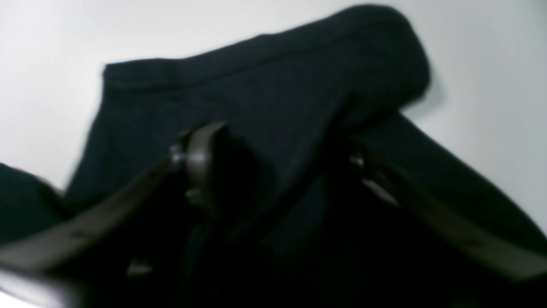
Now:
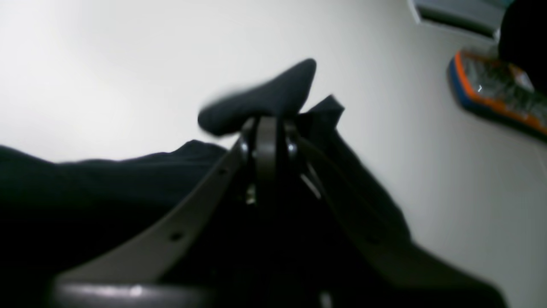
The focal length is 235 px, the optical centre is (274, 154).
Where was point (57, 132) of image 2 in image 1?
out of view
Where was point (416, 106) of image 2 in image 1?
out of view
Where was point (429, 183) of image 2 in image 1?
out of view
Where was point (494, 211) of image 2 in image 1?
out of view
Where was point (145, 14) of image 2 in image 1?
[93, 35]
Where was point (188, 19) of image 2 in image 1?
[168, 20]
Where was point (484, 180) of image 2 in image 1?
out of view
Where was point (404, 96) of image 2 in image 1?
out of view
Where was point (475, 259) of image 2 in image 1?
out of view
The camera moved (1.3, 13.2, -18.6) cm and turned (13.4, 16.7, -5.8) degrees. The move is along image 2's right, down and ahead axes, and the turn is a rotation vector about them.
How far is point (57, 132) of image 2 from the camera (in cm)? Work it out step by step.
In image 1: out of view, so can't triangulate
Depth ~ 21.5 cm
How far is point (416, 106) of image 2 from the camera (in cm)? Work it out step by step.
In image 1: out of view, so can't triangulate
Depth ~ 33.8 cm
